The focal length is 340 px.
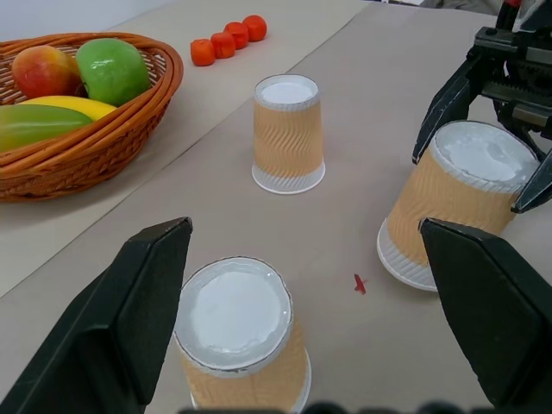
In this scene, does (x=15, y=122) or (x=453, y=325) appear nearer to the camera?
(x=453, y=325)

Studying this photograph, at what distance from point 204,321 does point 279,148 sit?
0.174m

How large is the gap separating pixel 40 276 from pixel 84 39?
327mm

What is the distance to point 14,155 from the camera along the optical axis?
0.235m

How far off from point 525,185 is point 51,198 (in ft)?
1.201

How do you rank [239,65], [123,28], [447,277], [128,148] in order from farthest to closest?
[123,28] → [239,65] → [128,148] → [447,277]

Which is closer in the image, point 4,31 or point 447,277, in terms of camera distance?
point 447,277

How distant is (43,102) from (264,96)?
0.226 metres

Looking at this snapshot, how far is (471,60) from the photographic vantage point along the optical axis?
210 mm

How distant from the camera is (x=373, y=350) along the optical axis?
21.2cm

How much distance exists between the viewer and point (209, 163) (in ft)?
1.123

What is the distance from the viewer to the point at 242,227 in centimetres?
28.4

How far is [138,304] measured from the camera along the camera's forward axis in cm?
6.5

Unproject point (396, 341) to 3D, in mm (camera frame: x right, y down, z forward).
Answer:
(76, 86, 214)

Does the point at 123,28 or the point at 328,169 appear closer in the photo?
the point at 328,169

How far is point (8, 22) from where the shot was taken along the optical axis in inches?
19.46

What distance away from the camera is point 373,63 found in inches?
19.26

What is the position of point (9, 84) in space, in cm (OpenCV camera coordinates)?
(-30.7, -14.2, 38.4)

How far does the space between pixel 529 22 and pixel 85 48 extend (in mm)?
377

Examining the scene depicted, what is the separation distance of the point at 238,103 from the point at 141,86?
114 mm

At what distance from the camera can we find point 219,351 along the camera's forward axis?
0.433 ft

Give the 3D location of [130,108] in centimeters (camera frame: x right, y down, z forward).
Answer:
(-11.8, -8.0, 27.1)

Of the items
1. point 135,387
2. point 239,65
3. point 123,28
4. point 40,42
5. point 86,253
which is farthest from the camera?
point 123,28
